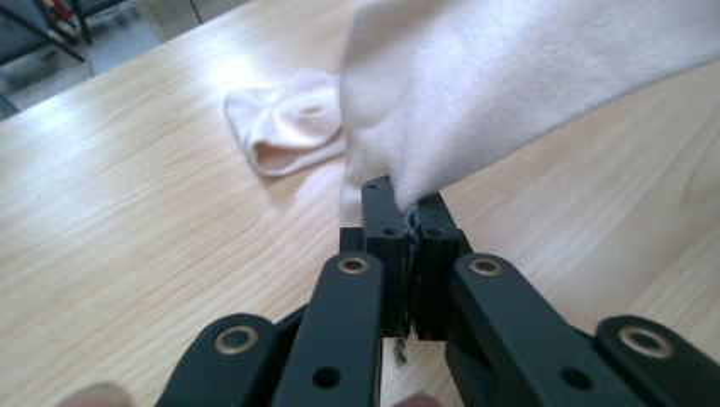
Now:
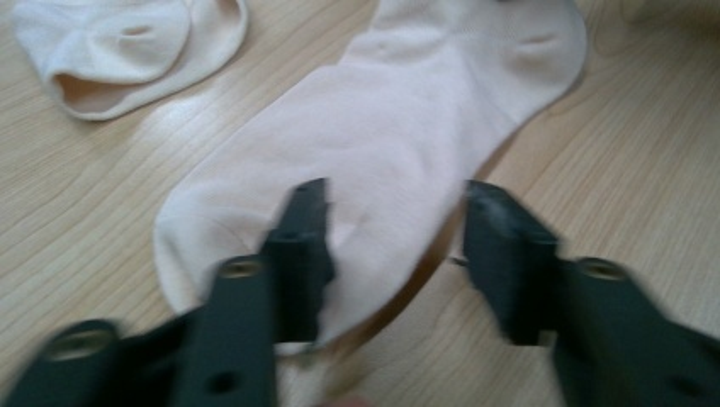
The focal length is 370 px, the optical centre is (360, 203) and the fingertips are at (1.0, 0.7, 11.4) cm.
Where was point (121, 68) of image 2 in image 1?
[296, 138]
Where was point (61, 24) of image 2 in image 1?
[258, 104]
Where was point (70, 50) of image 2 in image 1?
[263, 123]
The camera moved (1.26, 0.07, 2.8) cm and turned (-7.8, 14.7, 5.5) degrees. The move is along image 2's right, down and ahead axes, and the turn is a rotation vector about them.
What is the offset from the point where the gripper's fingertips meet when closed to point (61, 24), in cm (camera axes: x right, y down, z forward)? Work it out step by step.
In image 1: (258, 104)
Lens distortion: small
With the camera's turn undone = (258, 104) rotated by (7.8, -14.7, -5.5) degrees = (123, 49)
Shift in x = 123 - 61 = 62 px
Pixels from centre = 123 - 360 = -237 px
Depth = (focal length · move right - pixels from centre · move ahead) / shift = (370 · 1.26 - (-237) · 2.8) / 62 = (466.2 - (-663.6)) / 62 = 1129.8 / 62 = 18.2 cm
Right of the camera = (x - centre x) · depth / focal length = (61 - 360) · 18.2 / 370 = -14.7 cm
Down from the camera = (y - centre y) · depth / focal length = (24 - 203) · 18.2 / 370 = -8.8 cm
Offset = (right, down, depth) - fingertips = (-14.7, -8.8, 18.2) - (1.0, 0.7, 11.4) = (-15.7, -9.5, 6.8) cm
Would the fingertips close on that exact spot? no
